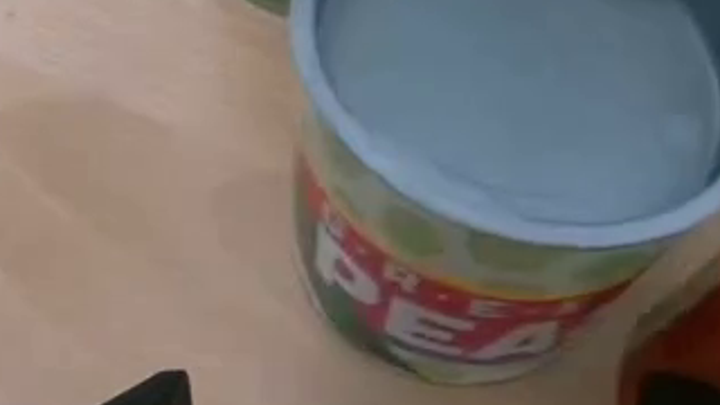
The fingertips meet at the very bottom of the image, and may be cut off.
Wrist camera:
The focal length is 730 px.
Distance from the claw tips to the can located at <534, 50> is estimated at five centimetres.
